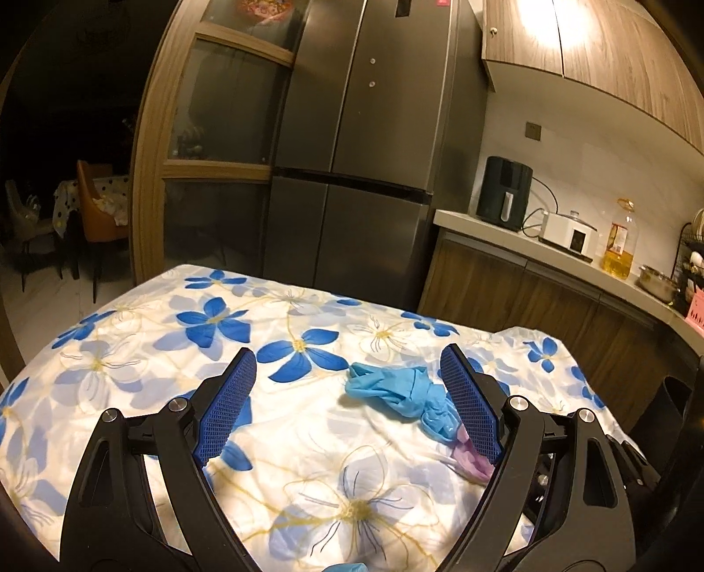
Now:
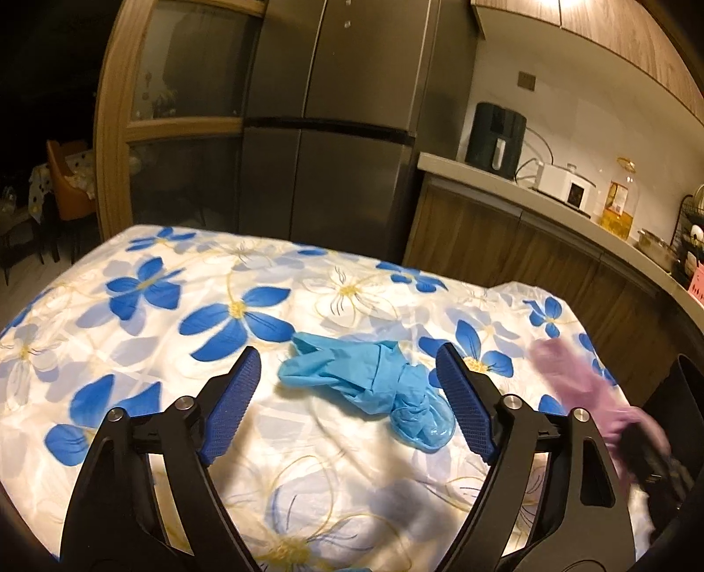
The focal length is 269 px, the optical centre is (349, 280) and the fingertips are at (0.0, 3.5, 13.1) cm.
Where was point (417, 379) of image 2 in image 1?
[439, 392]
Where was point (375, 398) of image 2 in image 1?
[412, 404]
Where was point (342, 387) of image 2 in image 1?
[389, 397]
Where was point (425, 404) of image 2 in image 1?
[445, 408]
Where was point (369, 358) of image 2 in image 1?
[408, 377]
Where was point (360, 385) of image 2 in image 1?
[402, 395]
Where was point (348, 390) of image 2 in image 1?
[393, 399]
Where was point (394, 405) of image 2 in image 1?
[423, 410]
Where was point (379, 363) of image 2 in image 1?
[414, 381]
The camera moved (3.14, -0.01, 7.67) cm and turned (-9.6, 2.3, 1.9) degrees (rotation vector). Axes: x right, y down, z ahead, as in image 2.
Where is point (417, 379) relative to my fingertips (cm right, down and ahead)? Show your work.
Match in image 1: (439, 392)
Lens distortion: too large to triangulate
Estimated depth ≈ 14.9 cm
Right of the camera ≈ 4.1 cm
Down from the camera ≈ 5.9 cm
From the fingertips = (right, down, depth) − fingertips = (4.1, 5.9, 14.9) − (0.0, 3.5, 13.1) = (4.1, 2.4, 1.8) cm
If I closed now, would that point be between the fingertips? no
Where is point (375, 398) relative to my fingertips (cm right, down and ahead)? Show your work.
Match in image 1: (412, 404)
Lens distortion: too large to triangulate
Estimated depth ≈ 14.2 cm
Right of the camera ≈ 1.5 cm
Down from the camera ≈ 6.7 cm
From the fingertips = (right, down, depth) − fingertips = (1.5, 6.7, 14.2) − (0.0, 3.5, 13.1) = (1.5, 3.2, 1.1) cm
If I closed now, would that point be between the fingertips? no
